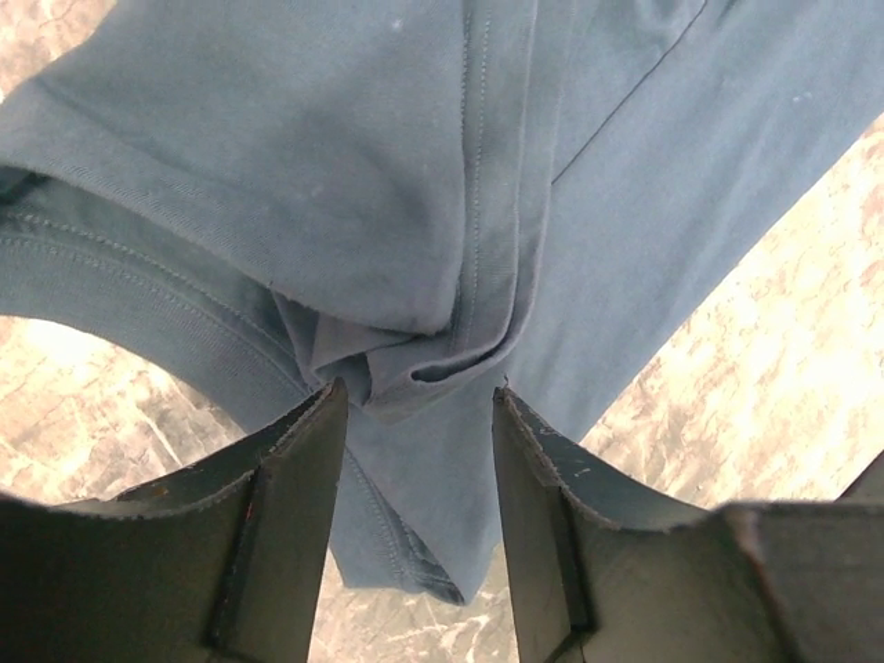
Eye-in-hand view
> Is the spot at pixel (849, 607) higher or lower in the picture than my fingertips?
Lower
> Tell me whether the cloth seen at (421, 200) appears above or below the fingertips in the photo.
Above
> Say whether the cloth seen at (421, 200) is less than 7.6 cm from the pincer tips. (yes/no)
Yes
